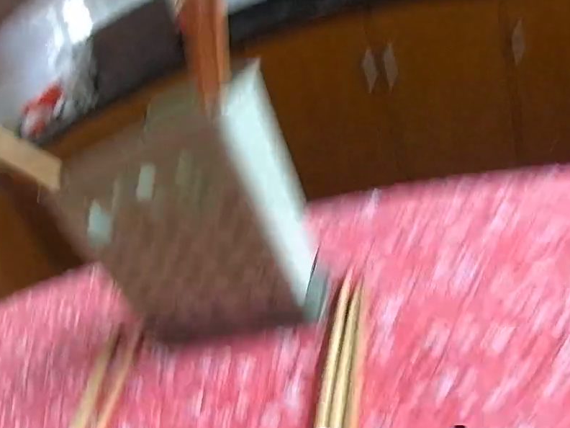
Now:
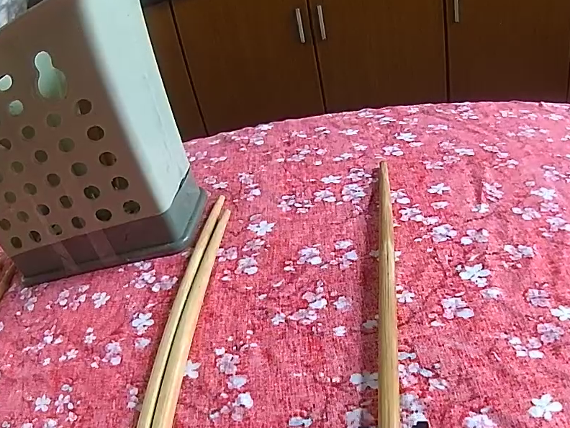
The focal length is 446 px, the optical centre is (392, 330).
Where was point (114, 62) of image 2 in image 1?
[257, 166]
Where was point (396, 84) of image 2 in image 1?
[465, 122]
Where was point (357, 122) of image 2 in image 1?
[456, 197]
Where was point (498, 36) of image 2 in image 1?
[559, 69]
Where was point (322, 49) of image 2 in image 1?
[391, 90]
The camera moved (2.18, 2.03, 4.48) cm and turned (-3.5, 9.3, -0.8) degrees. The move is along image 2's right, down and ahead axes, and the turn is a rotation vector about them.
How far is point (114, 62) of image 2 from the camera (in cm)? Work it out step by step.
Match in image 1: (257, 166)
Lens distortion: too large to triangulate
Depth by eye ≈ 13.2 cm
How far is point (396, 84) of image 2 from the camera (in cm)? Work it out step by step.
Match in image 1: (465, 122)
Lens distortion: too large to triangulate
Depth by eye ≈ 121.0 cm
